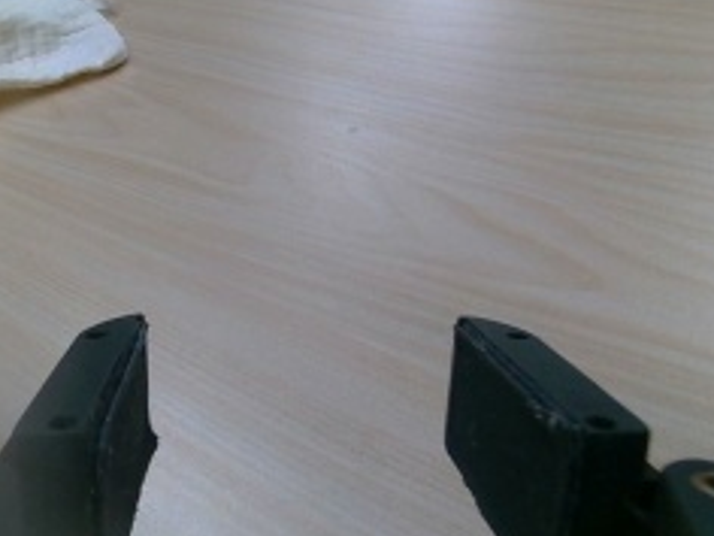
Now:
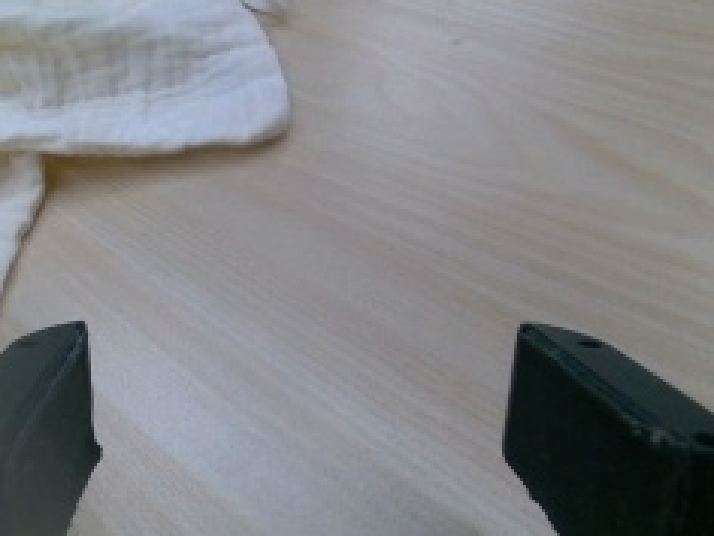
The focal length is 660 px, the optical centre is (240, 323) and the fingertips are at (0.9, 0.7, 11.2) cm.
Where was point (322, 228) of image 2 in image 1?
[235, 302]
